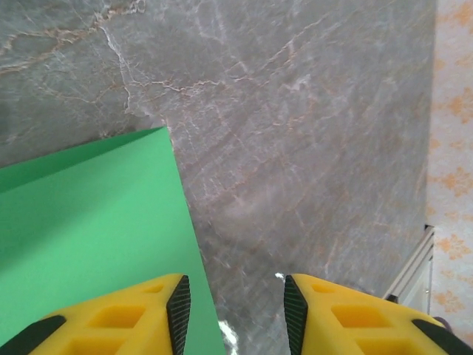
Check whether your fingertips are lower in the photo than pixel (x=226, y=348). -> no
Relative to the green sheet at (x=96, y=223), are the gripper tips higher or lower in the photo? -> lower
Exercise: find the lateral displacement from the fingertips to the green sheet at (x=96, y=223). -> 5.6 cm to the left
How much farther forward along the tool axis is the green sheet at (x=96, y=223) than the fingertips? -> 2.6 cm
